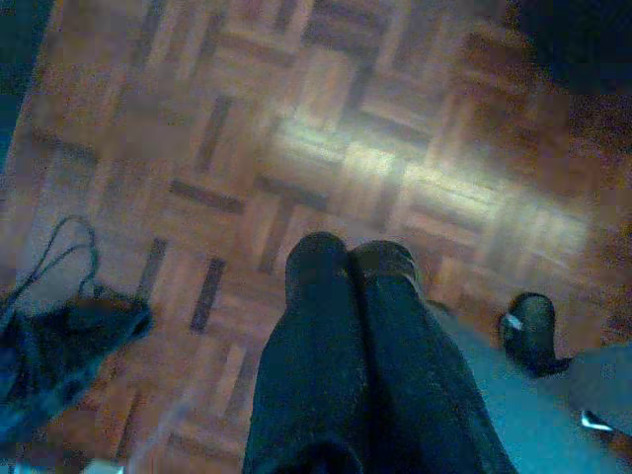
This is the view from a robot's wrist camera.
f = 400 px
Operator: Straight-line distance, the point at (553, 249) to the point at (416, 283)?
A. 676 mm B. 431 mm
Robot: A
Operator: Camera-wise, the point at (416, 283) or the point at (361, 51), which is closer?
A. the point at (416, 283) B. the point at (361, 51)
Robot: A
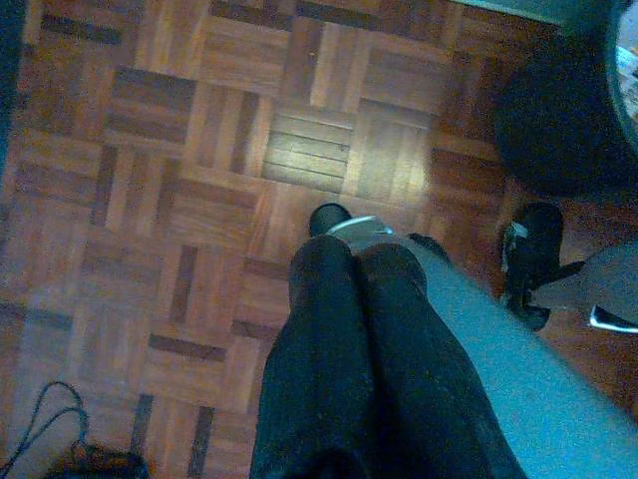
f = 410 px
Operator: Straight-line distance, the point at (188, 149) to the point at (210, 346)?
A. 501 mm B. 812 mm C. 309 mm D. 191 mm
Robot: C
